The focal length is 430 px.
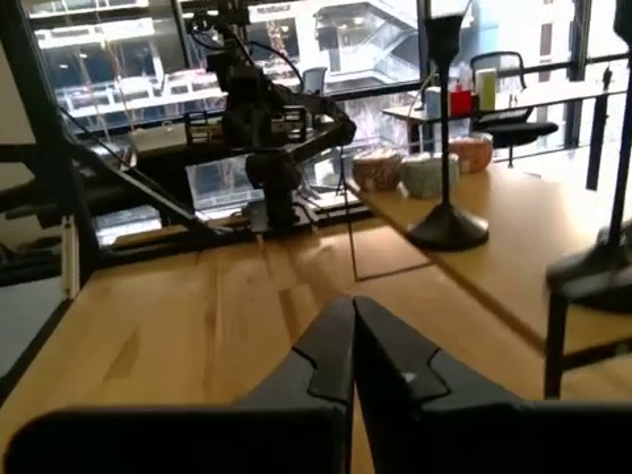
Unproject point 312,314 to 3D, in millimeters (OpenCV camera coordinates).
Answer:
(-4, 100, 556)

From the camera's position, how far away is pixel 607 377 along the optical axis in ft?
1.31

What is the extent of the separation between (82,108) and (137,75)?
20.83 inches

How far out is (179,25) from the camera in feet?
3.54

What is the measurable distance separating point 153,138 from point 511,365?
1192mm

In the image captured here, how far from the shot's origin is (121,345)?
21.20 inches

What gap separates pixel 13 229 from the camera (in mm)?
3535

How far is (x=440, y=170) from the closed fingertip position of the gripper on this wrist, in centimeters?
37.4

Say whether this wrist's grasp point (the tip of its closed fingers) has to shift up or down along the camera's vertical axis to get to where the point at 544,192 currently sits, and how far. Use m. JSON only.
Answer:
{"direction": "up", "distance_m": 0.063}

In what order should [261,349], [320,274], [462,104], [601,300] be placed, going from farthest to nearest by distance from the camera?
[462,104] → [320,274] → [261,349] → [601,300]

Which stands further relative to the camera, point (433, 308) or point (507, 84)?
point (507, 84)

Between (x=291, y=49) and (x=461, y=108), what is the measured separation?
5.767ft

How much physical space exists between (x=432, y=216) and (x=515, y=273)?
0.09m

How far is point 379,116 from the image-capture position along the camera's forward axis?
3842mm

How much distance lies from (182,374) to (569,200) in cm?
43.9

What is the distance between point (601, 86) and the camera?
9.207ft

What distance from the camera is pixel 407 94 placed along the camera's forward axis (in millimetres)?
3828

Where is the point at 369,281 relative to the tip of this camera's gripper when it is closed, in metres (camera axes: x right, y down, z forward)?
(0.067, 0.046, 0.512)

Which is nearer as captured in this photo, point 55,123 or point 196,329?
point 196,329

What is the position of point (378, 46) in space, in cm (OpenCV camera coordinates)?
(53.9, -164.0, 365.4)

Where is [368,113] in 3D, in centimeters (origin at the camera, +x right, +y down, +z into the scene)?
(46.7, -110.5, 382.0)

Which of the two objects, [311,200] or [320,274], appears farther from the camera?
[311,200]

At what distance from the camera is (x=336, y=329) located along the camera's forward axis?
0.08 m

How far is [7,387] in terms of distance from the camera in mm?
484

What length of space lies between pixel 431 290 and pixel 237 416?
56.6 cm

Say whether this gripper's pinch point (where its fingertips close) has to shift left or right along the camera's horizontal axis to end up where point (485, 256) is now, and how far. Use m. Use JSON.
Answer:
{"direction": "right", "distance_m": 0.116}

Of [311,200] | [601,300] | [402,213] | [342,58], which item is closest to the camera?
[601,300]
